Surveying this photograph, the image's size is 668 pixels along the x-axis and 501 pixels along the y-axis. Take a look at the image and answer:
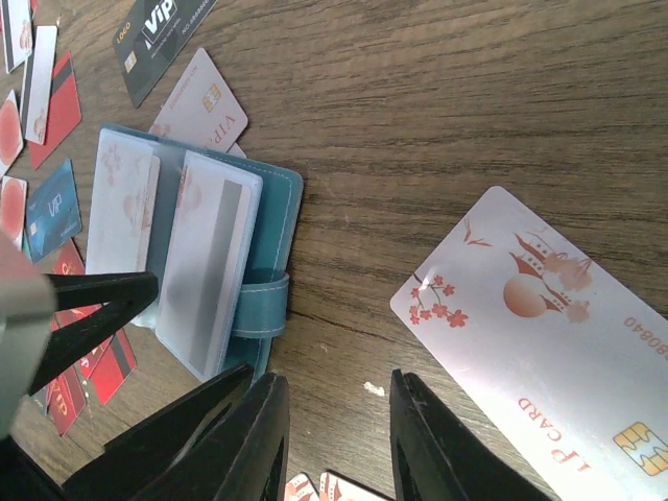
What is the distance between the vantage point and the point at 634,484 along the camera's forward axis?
0.342 ft

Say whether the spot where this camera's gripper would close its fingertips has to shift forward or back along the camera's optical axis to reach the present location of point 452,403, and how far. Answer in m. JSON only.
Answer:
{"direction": "forward", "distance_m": 0.036}

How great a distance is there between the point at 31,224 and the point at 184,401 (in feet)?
0.904

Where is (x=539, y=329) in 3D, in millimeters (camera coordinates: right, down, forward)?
(59, 23, 116)

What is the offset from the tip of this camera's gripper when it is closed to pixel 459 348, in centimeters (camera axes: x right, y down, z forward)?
(3.9, -0.3, 3.4)

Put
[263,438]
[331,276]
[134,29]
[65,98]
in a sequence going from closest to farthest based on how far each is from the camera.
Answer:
[263,438], [331,276], [134,29], [65,98]

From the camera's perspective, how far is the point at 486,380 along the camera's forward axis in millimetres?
125

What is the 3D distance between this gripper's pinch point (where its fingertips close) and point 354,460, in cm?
7.4

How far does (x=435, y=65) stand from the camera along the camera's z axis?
0.132 m

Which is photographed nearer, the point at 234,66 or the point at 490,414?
the point at 490,414

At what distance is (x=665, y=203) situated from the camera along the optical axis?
100mm

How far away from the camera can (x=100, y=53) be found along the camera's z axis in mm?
255

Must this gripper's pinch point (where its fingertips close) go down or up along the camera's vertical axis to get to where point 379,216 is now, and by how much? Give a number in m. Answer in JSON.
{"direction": "up", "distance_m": 0.046}

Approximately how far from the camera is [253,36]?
0.179m

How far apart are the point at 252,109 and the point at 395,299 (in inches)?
4.16

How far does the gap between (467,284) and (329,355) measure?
6.2 centimetres

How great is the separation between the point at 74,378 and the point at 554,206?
1.032 feet

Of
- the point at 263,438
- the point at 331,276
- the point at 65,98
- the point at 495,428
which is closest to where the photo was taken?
the point at 263,438

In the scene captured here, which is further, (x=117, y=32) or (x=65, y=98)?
(x=65, y=98)

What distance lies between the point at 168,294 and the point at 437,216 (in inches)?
5.19

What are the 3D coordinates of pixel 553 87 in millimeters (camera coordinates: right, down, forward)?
(62, -46, 113)

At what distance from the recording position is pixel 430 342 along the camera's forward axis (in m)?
0.135

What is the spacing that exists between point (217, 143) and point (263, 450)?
0.496ft

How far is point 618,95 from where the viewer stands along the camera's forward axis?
10.5 centimetres

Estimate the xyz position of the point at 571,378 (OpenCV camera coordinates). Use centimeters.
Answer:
(6.6, 3.5, 11.2)

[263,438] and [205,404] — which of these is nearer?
[263,438]

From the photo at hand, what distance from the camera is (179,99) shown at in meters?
0.209
